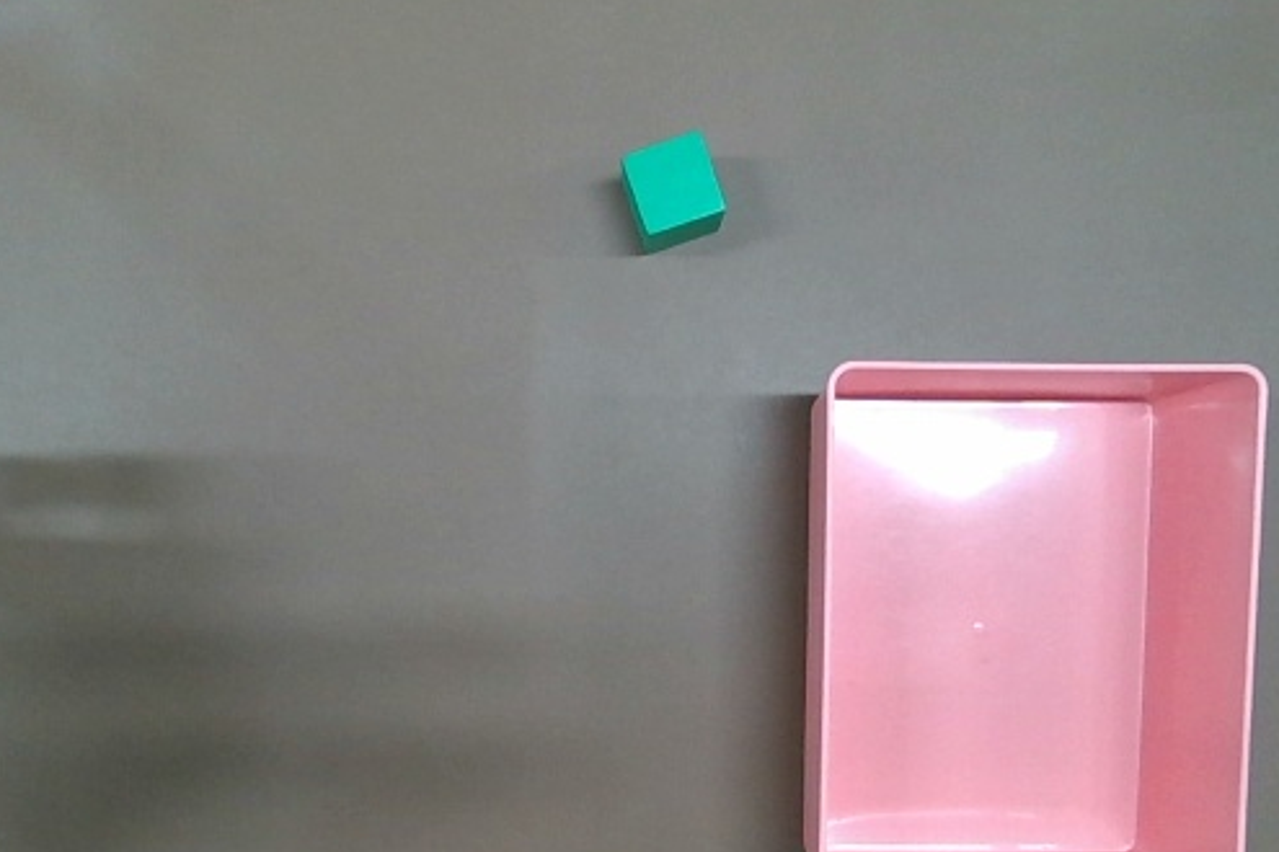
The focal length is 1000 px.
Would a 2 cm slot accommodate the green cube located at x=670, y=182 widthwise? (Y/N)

N

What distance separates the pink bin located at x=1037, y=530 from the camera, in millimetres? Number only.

646

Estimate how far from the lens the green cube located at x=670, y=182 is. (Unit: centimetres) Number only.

58.7

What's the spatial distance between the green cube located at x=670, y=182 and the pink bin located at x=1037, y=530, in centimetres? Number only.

32.0

